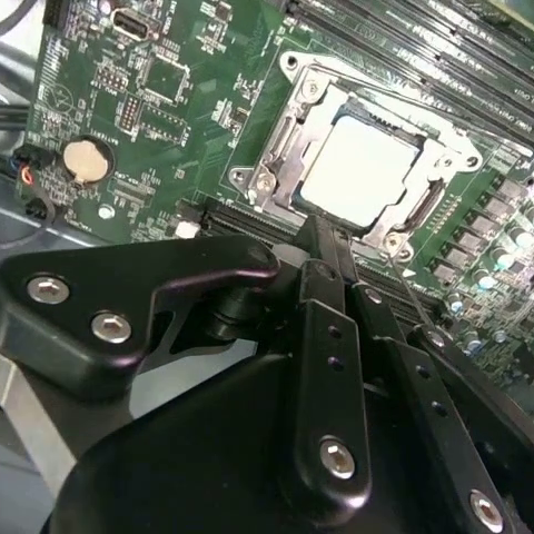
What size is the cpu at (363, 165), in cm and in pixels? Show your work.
Real size ≈ 4.4 cm
Edges: (338, 216), (380, 131)
Size in the image = sqrt((380 - 338)^2 + (216 - 131)^2) = 95 px
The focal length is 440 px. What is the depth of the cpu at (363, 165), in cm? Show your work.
Depth = focal length * real size / size in the image = 440 * 4.4 / 95 = 20.4 cm
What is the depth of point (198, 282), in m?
0.093
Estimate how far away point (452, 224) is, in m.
0.225
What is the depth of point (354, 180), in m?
0.204
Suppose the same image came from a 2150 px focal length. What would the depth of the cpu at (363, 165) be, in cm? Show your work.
Depth = focal length * real size / size in the image = 2150 * 4.4 / 95 = 99.6 cm
